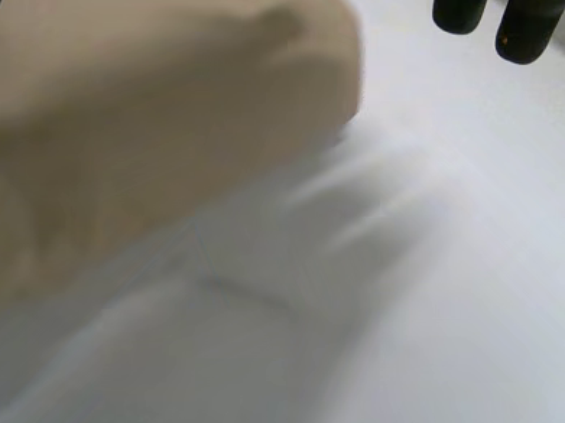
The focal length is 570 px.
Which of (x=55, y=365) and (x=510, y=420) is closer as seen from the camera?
(x=55, y=365)

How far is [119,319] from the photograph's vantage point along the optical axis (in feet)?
0.514

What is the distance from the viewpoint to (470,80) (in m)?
0.383

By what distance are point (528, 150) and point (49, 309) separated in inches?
11.66

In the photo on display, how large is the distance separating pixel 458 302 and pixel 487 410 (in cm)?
4.4

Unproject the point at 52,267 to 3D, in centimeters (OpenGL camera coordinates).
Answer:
(-6.3, -1.5, -15.7)

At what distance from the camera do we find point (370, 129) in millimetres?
281

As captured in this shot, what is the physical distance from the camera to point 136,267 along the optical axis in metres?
0.170

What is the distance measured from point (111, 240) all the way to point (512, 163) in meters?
0.240

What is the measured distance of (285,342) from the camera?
175mm

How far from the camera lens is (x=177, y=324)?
0.163 metres

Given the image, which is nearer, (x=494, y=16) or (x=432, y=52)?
(x=432, y=52)

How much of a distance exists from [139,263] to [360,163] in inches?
4.77

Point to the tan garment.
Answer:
(145, 93)

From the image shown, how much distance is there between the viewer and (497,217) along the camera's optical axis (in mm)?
279

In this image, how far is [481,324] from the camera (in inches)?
8.67

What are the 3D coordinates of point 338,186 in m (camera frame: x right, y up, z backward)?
(0.024, 0.010, -0.239)
